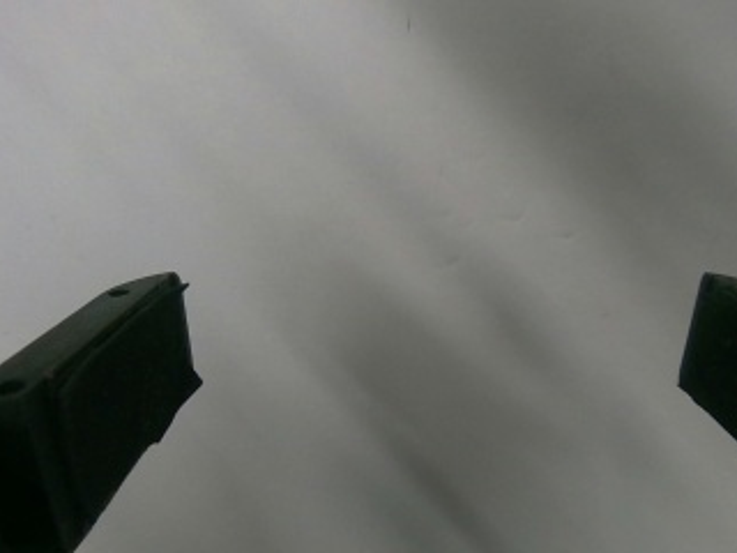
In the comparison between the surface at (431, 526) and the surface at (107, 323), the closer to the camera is the surface at (107, 323).
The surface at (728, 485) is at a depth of 129 mm.
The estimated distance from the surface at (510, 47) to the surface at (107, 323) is 112 mm.
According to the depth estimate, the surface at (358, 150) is 133 mm from the camera.
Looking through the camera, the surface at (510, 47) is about 126 mm away.
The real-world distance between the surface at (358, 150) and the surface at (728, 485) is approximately 134 mm.
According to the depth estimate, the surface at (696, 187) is 124 mm from the camera.
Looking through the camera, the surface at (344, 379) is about 139 mm away.
